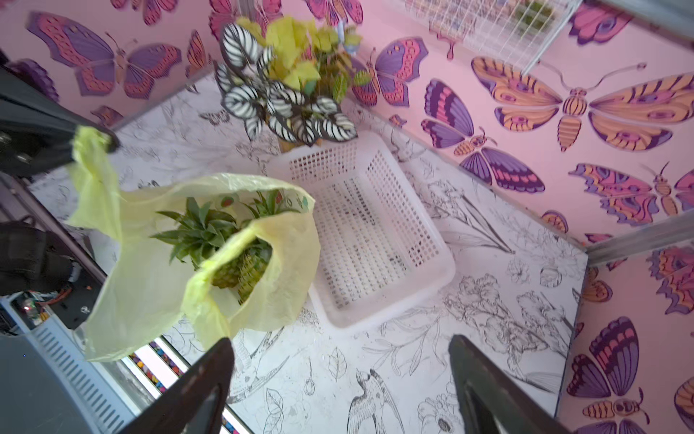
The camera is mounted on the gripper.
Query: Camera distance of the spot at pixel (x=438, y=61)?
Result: 56.6 cm
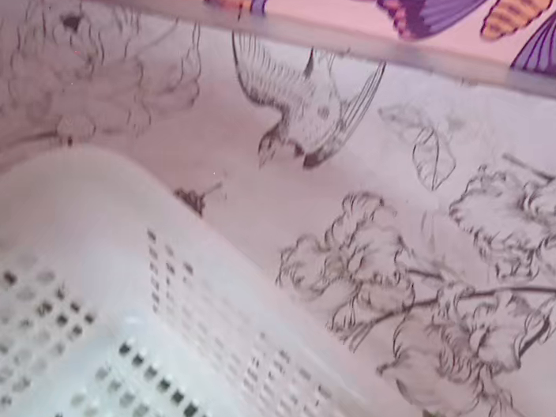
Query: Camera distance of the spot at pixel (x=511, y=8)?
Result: 35.7 cm
